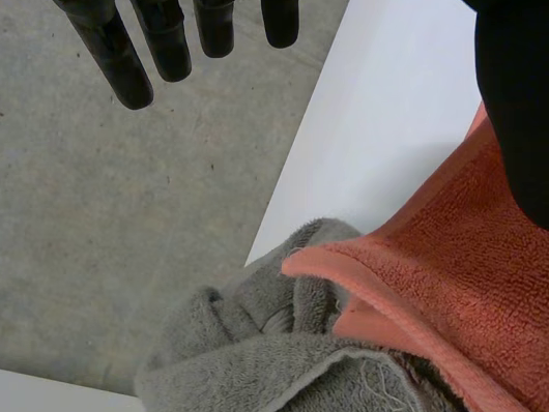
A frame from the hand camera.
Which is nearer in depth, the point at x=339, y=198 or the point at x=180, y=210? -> The point at x=339, y=198.
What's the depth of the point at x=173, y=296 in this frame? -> 615 mm.
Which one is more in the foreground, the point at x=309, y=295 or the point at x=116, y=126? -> The point at x=309, y=295.
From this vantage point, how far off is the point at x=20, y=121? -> 536 mm.
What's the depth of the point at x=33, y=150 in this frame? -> 545 mm.
